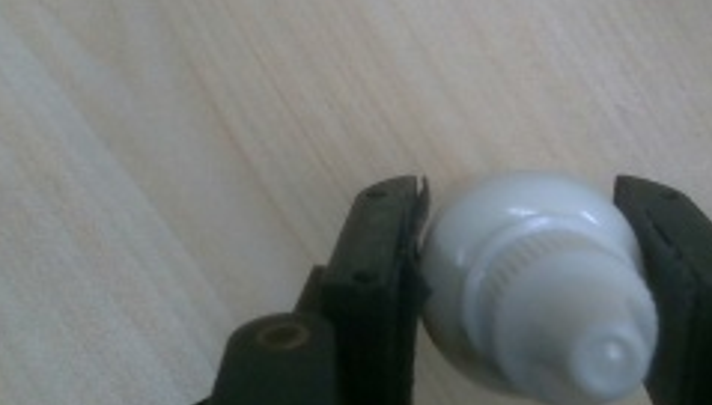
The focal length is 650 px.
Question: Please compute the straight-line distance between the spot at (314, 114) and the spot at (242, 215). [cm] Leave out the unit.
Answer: 2.5

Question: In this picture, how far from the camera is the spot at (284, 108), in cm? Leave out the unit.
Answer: 13.3

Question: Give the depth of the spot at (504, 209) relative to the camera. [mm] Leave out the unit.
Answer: 84

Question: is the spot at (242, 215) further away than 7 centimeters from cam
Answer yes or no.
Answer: yes

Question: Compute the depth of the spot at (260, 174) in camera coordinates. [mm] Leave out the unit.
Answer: 135

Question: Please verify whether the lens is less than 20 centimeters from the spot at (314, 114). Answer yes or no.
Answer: yes

